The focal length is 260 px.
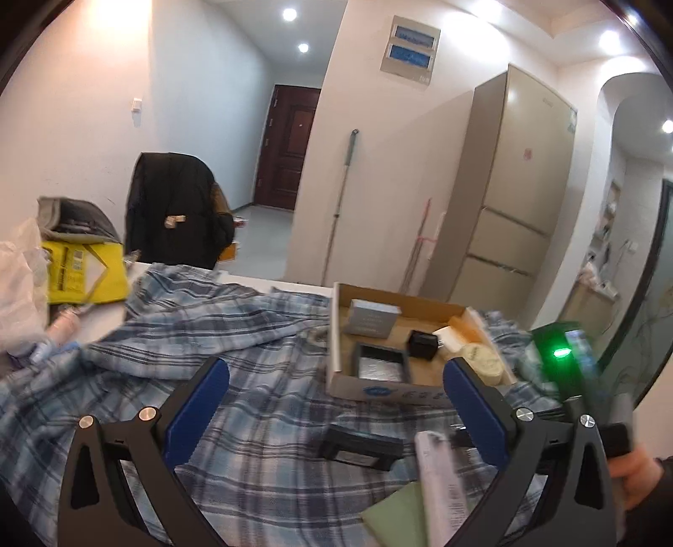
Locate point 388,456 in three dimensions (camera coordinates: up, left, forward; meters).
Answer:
(-0.139, -0.042, 0.172)

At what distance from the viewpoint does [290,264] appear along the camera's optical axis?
5.711ft

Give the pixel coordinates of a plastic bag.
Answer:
[21,286]

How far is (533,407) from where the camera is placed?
0.867 feet

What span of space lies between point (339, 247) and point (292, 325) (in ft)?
4.441

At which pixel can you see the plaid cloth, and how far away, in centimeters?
(210, 337), 27.6 centimeters

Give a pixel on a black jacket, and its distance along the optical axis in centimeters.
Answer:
[173, 215], 109.9 centimeters

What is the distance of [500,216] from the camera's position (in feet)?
3.446

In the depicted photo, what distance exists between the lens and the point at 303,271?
5.758ft

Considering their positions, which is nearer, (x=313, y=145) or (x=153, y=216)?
(x=153, y=216)

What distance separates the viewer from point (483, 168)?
3.481ft

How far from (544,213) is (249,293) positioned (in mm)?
1434

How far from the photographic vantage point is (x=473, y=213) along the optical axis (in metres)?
1.140

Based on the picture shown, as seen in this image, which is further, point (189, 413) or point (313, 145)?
point (313, 145)

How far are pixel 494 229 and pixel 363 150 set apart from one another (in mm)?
883

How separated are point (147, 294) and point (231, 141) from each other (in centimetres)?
323.4

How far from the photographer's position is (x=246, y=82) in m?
2.406

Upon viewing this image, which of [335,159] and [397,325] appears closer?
[397,325]

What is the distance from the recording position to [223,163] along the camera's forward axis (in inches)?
107.61

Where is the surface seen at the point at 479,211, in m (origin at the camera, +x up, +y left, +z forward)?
(0.352, -0.693, 1.080)

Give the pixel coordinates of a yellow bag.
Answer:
[80, 269]

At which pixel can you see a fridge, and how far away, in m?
(513, 189), 0.984 m

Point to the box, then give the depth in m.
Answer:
(379, 389), 0.241 m
